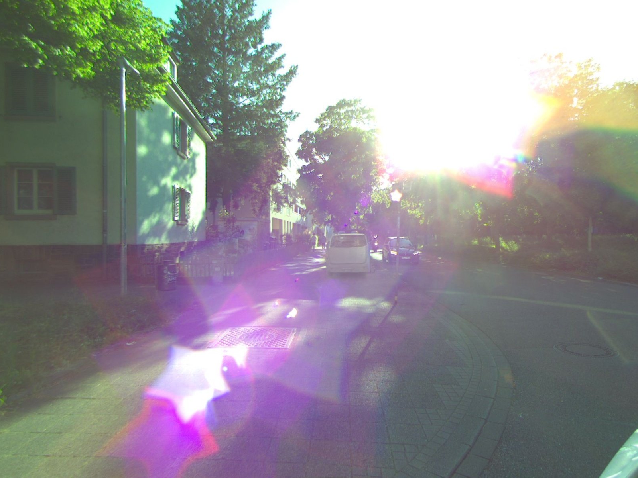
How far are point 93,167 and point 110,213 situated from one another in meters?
1.38

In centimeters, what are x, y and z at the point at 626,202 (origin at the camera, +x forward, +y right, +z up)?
(1573, 1254, 143)

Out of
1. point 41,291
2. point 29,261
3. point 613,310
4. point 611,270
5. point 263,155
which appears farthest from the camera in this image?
point 263,155

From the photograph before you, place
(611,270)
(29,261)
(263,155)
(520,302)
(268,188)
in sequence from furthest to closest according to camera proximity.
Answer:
(268,188)
(263,155)
(611,270)
(29,261)
(520,302)

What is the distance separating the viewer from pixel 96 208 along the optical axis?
467 inches

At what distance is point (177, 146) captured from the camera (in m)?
16.1

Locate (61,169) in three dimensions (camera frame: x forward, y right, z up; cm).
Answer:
(1167, -744, 194)

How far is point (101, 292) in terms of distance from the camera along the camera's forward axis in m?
9.77

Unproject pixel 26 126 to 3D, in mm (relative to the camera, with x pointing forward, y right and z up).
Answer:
(11637, -8419, 3124)

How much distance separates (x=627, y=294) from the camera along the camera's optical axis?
32.2 feet

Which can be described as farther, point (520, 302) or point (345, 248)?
point (345, 248)

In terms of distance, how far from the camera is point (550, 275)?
1498 centimetres

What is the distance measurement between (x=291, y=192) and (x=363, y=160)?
1616cm

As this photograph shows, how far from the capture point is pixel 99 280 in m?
11.8

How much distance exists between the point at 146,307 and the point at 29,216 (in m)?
6.93

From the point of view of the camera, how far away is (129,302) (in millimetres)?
7514

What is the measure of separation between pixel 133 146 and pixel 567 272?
16.5 metres

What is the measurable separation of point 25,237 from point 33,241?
250 mm

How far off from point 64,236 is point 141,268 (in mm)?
2299

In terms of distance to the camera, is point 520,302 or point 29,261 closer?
point 520,302

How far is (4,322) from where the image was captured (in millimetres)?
6499

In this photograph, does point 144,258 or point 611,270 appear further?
point 611,270

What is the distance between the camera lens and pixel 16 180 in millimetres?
11821
